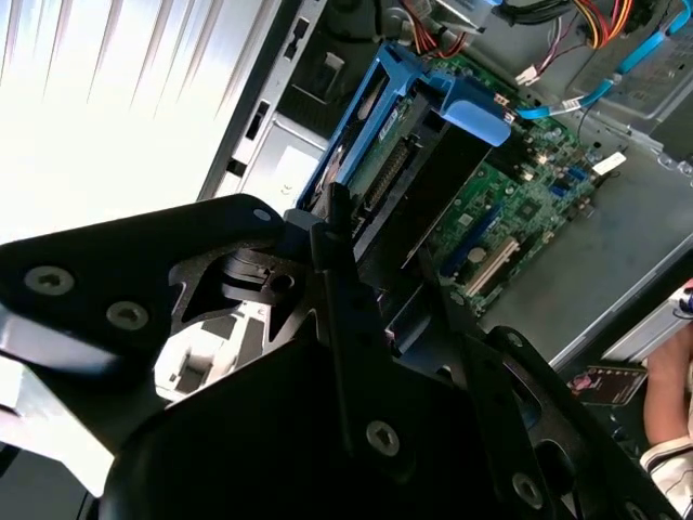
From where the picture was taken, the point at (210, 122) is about 0.275 metres away.
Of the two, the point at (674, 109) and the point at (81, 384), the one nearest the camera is the point at (81, 384).
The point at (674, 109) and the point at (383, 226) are 0.280 metres apart.
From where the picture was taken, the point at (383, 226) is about 0.132 metres away.
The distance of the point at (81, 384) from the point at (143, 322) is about 0.013 metres.
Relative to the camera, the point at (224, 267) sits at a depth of 0.103 metres.
